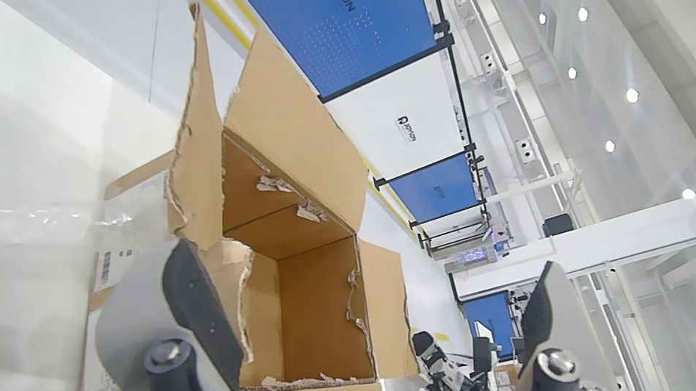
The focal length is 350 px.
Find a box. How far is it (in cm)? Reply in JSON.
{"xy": [266, 190], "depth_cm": 43.2}
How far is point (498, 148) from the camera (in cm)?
726.8
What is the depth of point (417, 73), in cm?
260.5
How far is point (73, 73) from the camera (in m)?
0.366
